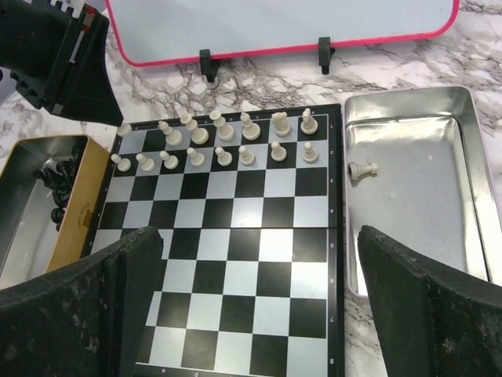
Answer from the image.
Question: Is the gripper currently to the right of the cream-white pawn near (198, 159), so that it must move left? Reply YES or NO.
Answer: YES

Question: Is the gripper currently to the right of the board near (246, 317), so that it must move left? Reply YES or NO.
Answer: YES

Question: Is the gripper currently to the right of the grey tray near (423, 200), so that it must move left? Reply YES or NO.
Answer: NO

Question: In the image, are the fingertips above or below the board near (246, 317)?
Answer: above

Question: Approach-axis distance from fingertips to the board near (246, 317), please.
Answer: 2.6 centimetres

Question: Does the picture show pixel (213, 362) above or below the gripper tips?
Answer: below

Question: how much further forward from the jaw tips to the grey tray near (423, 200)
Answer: 11.7 centimetres

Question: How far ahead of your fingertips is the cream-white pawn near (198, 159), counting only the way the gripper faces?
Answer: 18.7 centimetres

